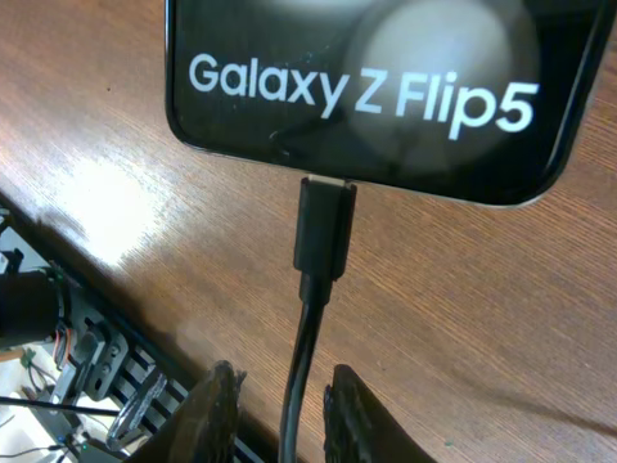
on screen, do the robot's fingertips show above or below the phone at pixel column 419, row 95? Below
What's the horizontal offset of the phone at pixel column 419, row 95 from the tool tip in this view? Right 2.0 centimeters
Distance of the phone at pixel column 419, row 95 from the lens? Roughly 6.2 centimeters
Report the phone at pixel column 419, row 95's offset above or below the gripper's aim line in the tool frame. Up 6.4 centimeters
